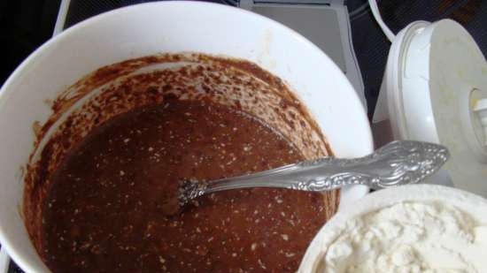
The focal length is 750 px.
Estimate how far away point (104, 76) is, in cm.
44.5
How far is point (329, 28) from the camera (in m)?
0.539
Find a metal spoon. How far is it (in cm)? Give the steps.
Location: (335, 172)
Edge pixels: (170, 201), (449, 156)
Apparent span = √((449 − 170)² + (201 − 156)²) = 283 px
True span ≈ 14.0 cm
Depth = focal length × true span ÷ apparent span = 750 × 14.0 ÷ 283 = 37.1 cm
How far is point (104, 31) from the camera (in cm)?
41.5
